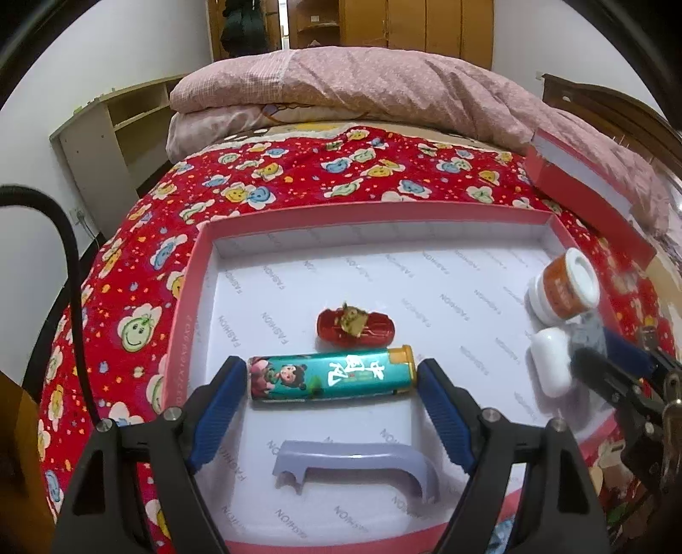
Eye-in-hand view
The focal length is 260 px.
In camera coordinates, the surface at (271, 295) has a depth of 6 inches.
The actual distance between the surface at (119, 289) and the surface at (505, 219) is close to 12 inches.
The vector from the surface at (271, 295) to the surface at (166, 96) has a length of 63 inches.
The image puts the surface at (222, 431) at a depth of 3 inches.
